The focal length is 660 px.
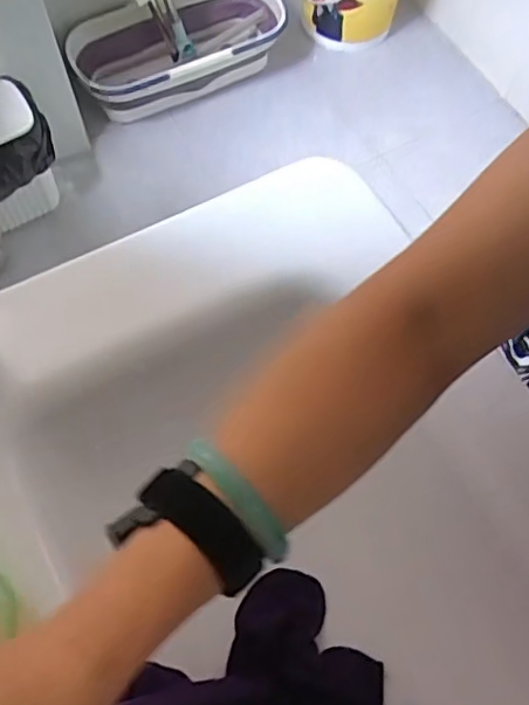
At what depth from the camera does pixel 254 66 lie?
177.5 centimetres

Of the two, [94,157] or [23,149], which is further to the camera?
[94,157]

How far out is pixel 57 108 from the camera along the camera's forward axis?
1525 mm

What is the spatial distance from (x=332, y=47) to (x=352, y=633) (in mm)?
1659

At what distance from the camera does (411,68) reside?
5.466ft

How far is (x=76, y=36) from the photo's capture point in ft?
5.438

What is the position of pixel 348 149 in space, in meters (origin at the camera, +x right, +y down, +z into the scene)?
(0.220, -0.534, 1.697)

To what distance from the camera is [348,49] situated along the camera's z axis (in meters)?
1.787

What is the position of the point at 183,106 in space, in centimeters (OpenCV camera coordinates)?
(-21.7, -65.8, 173.5)

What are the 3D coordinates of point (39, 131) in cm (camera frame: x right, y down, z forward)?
(-48.6, -47.8, 140.8)

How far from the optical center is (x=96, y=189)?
5.364ft

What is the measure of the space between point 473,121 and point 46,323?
1458mm

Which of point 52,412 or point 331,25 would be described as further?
point 331,25

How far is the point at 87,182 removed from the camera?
163.6 cm

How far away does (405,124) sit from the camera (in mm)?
1681

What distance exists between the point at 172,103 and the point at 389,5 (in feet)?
2.133

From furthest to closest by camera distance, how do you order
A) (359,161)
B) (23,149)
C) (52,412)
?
(359,161) → (23,149) → (52,412)

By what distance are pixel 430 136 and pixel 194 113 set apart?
62.4 centimetres

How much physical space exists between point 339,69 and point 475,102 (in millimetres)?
374

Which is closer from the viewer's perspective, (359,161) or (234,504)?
(234,504)

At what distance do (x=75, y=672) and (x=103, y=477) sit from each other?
249mm

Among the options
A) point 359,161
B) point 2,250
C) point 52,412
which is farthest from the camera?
point 359,161

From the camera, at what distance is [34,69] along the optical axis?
138.7cm
